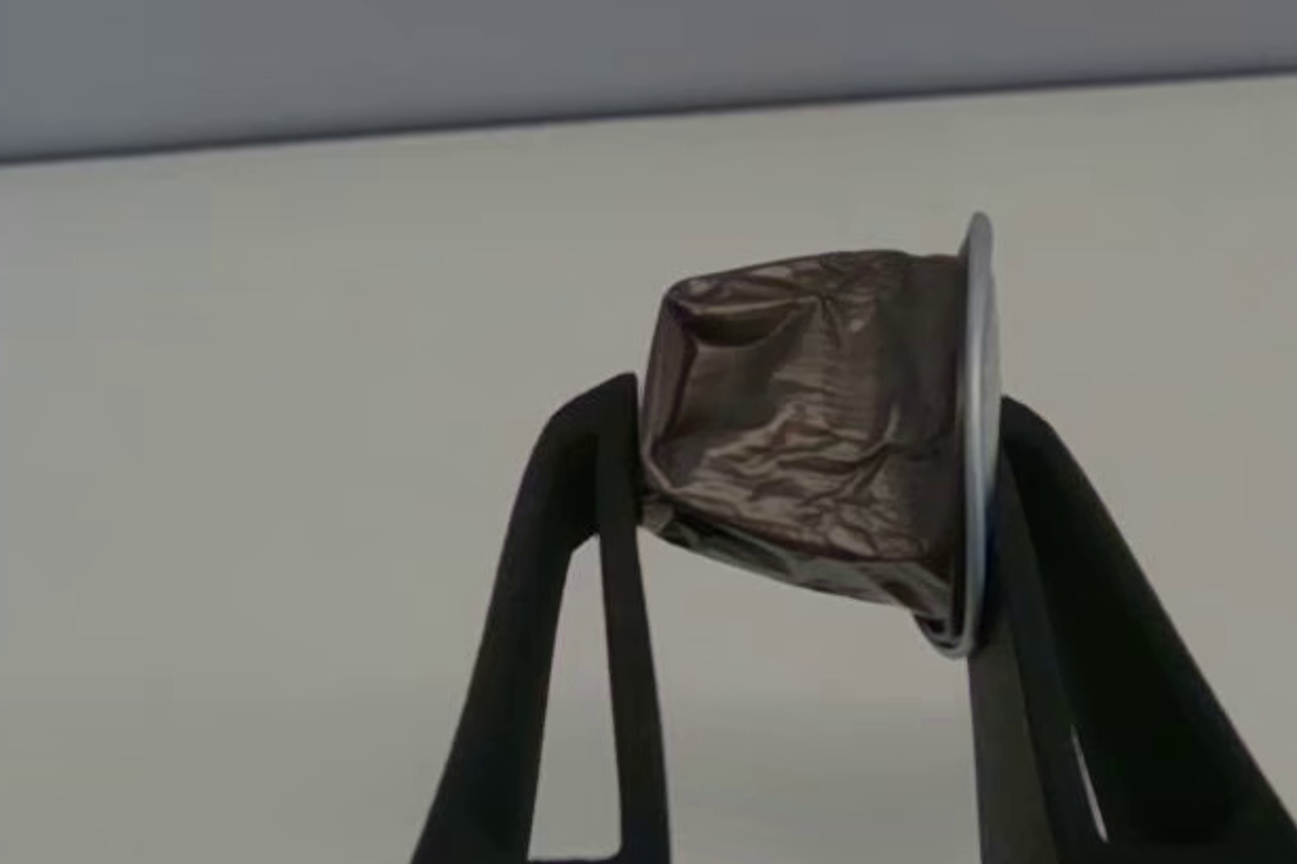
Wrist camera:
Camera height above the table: 230 mm
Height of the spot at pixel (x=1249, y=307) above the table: 0 mm
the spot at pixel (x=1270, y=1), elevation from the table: 20 mm
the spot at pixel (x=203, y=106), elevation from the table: 16 mm
